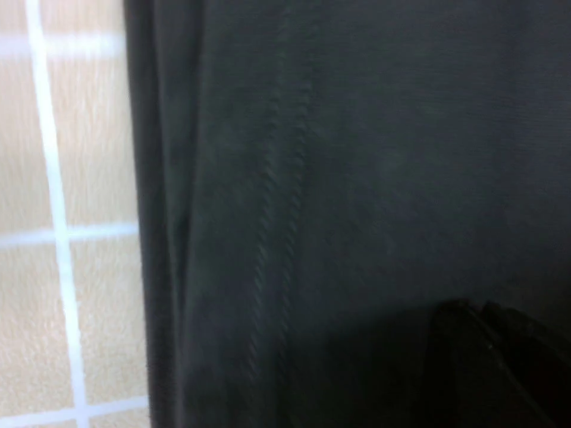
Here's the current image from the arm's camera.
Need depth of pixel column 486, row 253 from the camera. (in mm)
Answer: 120
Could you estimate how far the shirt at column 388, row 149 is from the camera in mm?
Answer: 112
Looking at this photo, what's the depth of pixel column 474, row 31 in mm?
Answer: 113
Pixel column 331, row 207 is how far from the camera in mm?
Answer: 112
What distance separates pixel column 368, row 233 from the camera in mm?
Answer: 114
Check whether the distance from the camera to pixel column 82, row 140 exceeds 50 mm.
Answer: Yes
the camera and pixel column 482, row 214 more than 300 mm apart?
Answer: No
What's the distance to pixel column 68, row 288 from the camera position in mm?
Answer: 109
